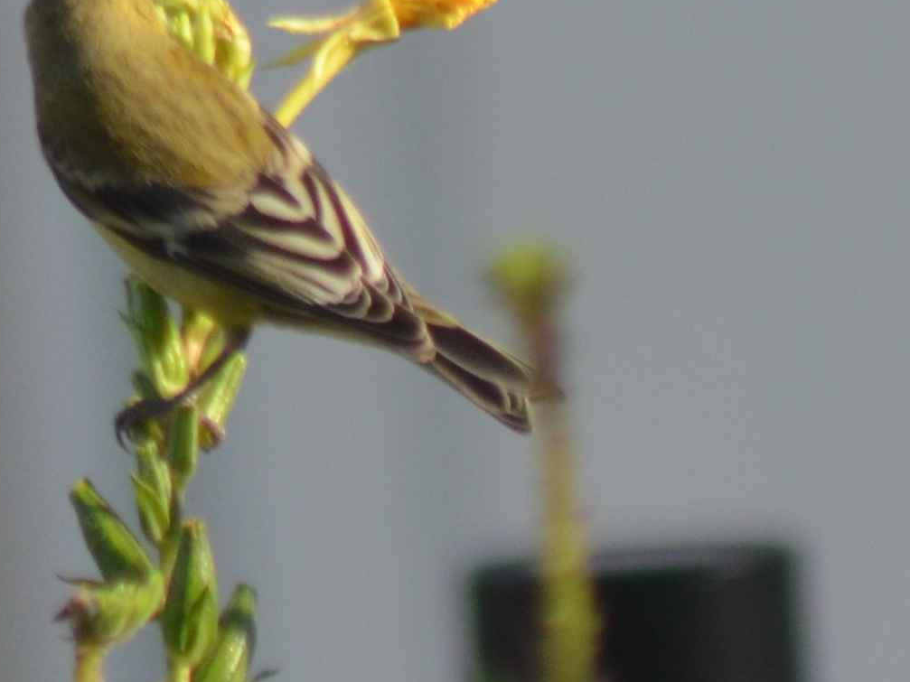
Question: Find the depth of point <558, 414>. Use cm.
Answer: 39.0 centimeters.

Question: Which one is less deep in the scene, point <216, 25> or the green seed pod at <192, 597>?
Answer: The green seed pod at <192, 597>.

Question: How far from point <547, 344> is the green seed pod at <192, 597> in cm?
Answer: 7.1 centimeters.

